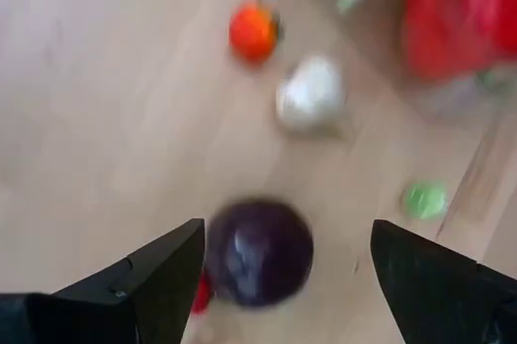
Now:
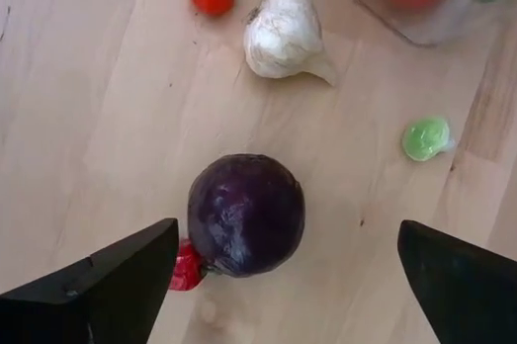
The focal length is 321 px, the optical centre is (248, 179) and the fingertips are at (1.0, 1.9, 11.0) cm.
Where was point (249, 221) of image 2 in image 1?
[264, 260]
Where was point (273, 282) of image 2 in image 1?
[273, 318]
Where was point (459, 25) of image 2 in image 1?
[461, 105]
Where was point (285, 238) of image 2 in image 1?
[294, 280]
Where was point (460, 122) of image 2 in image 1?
[453, 187]
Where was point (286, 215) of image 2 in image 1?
[297, 259]
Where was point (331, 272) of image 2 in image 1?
[327, 311]
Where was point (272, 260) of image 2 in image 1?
[279, 295]
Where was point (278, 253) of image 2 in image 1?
[285, 290]
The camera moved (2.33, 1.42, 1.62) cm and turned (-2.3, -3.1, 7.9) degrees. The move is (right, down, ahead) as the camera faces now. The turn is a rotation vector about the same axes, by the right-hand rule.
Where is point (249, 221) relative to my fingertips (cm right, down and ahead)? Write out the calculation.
In image 1: (264, 260)
Lens distortion: small
With the camera's turn undone = (264, 260) rotated by (2.3, 3.1, -7.9) degrees = (291, 243)
Parallax in x = 291 − 249 = 42 px
Pixels from centre = 291 − 248 = 43 px
Depth = (focal length × move right − pixels from centre × move ahead) ÷ parallax = (321 × 2.33 − 43 × 1.62) ÷ 42 = (747.93 − 69.66) ÷ 42 = 678.27 ÷ 42 = 16.1 cm
Right of the camera = (x − centre x) × depth ÷ focal length = (249 − 248) × 16.1 ÷ 321 = 0.1 cm
Down from the camera = (y − centre y) × depth ÷ focal length = (221 − 179) × 16.1 ÷ 321 = 2.1 cm
From the fingertips = (right, down, depth) − fingertips = (0.1, 2.1, 16.1) − (1.0, 1.9, 11.0) = (-0.9, 0.2, 5.1) cm
Would closing now pinch that exact spot? no
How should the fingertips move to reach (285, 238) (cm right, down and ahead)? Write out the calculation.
In image 1: (294, 280)
Lens distortion: small
With the camera's turn undone = (294, 280) rotated by (2.3, 3.1, -7.9) degrees = (324, 259)
Parallax in x = 324 − 285 = 39 px
Pixels from centre = 324 − 248 = 76 px
Depth = (focal length × move right − pixels from centre × move ahead) ÷ parallax = (321 × 2.33 − 76 × 1.62) ÷ 39 = (747.93 − 123.12) ÷ 39 = 624.81 ÷ 39 = 16.0 cm
Right of the camera = (x − centre x) × depth ÷ focal length = (285 − 248) × 16.0 ÷ 321 = 1.8 cm
Down from the camera = (y − centre y) × depth ÷ focal length = (238 − 179) × 16.0 ÷ 321 = 2.9 cm
From the fingertips = (right, down, depth) − fingertips = (1.8, 2.9, 16.0) − (1.0, 1.9, 11.0) = (0.8, 1.0, 5.0) cm
Would closing now pinch that exact spot? no
